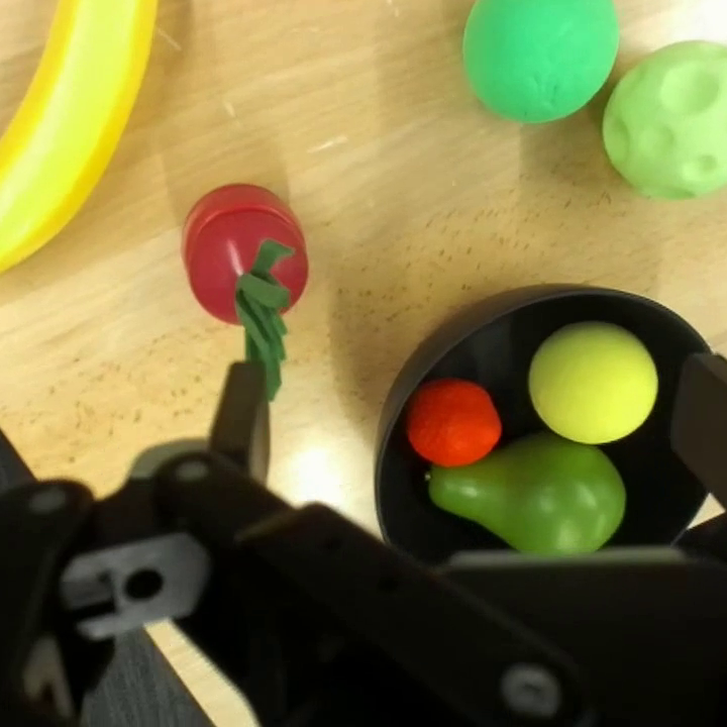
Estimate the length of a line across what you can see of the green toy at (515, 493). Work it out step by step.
Actual size ≈ 9.4 cm
Opposite edges: (429, 493), (624, 493)
Size in the image = 624 - 429 = 195 px
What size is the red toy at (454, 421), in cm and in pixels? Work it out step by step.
Actual size ≈ 4.2 cm
Opposite edges: (407, 427), (498, 417)
Size in the image = √((498 - 407)² + (427 - 417)²) = 92 px
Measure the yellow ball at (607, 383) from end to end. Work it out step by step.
Actual size ≈ 5.9 cm
Opposite edges: (528, 383), (657, 383)
Size in the image = 657 - 528 = 129 px
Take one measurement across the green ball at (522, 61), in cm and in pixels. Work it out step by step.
Actual size ≈ 5.8 cm
Opposite edges: (463, 61), (614, 61)
Size in the image = 614 - 463 = 151 px
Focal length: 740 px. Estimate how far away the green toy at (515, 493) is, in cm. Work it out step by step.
Distance from the camera = focal length · actual size / size in the image = 740 · 9.4 / 195 = 35.7 cm
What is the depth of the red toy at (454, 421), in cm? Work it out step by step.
Distance from the camera = focal length · actual size / size in the image = 740 · 4.2 / 92 = 33.8 cm
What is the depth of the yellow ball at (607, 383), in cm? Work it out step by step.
Distance from the camera = focal length · actual size / size in the image = 740 · 5.9 / 129 = 33.8 cm
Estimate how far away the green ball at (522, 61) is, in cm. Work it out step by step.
Distance from the camera = focal length · actual size / size in the image = 740 · 5.8 / 151 = 28.4 cm
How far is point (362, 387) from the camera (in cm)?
37.4
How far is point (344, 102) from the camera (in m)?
0.320
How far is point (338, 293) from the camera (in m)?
0.353
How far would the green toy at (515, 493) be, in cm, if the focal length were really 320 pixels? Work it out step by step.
Distance from the camera = focal length · actual size / size in the image = 320 · 9.4 / 195 = 15.4 cm
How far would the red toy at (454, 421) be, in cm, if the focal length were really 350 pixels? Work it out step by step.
Distance from the camera = focal length · actual size / size in the image = 350 · 4.2 / 92 = 16.0 cm
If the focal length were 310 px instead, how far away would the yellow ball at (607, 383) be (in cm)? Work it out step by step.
Distance from the camera = focal length · actual size / size in the image = 310 · 5.9 / 129 = 14.2 cm
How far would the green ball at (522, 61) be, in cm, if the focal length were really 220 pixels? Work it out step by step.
Distance from the camera = focal length · actual size / size in the image = 220 · 5.8 / 151 = 8.5 cm
